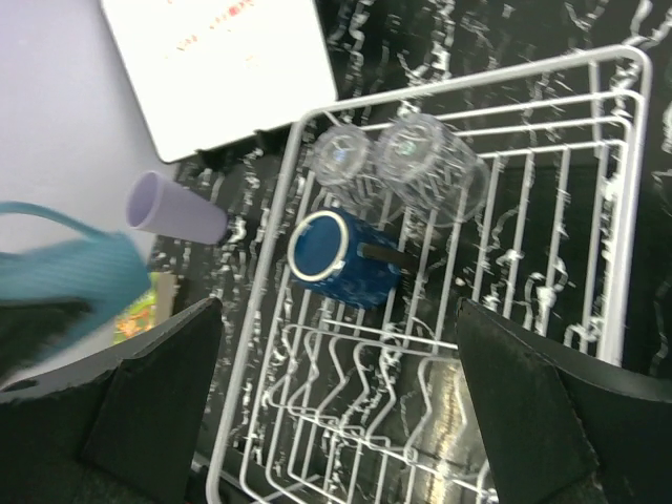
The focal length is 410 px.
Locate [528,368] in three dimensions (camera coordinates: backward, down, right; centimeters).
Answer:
(-9.1, 2.5, 4.2)

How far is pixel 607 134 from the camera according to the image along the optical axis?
36.4 centimetres

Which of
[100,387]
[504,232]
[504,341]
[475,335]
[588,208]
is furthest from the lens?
[504,232]

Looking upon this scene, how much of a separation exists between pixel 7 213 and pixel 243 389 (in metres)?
0.46

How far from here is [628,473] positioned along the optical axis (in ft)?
0.20

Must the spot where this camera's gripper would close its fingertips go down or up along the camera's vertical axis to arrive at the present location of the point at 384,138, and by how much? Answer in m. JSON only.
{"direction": "up", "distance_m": 0.128}

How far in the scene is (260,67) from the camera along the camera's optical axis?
57.3 cm

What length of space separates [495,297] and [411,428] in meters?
0.15

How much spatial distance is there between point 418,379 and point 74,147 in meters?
0.67

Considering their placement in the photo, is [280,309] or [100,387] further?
[280,309]

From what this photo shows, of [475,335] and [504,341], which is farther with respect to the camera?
[475,335]

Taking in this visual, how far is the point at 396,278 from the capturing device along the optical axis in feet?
1.39

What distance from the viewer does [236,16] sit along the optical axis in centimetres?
56.3

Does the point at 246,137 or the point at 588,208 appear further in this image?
the point at 246,137

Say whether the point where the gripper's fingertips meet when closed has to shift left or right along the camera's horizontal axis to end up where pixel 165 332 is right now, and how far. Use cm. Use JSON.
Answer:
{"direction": "left", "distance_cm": 4.4}

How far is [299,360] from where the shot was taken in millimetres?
502

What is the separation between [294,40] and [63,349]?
443mm

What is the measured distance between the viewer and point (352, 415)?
1.450 feet

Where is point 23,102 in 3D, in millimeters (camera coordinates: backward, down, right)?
(-629, -238, -490)

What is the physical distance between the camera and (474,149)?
17.20 inches

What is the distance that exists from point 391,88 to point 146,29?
431 millimetres

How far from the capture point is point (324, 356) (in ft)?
1.58

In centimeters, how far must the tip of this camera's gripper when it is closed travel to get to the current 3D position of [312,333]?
36.0

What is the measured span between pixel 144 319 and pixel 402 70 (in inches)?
21.72

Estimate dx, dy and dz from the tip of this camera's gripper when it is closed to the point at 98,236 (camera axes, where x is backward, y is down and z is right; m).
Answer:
(-0.159, -0.034, -0.181)

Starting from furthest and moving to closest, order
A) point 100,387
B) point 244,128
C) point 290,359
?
point 244,128 → point 290,359 → point 100,387

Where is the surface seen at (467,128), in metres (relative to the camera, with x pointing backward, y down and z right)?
(-0.448, -0.140, 0.139)
